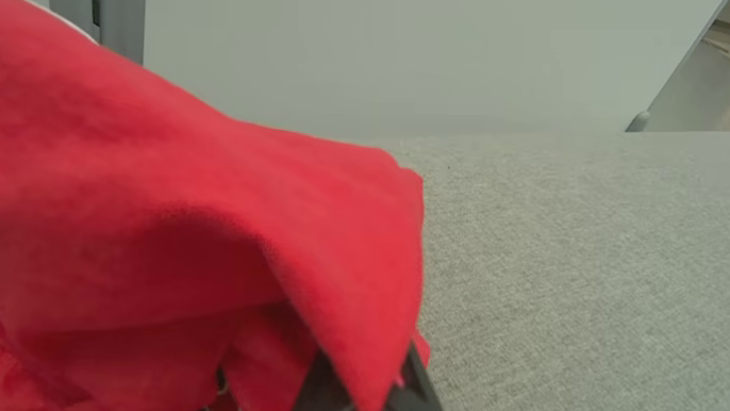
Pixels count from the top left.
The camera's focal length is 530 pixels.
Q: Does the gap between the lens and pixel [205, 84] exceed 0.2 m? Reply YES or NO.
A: YES
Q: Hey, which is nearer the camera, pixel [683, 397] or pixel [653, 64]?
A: pixel [683, 397]
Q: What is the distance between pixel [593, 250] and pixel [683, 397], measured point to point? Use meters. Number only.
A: 0.093
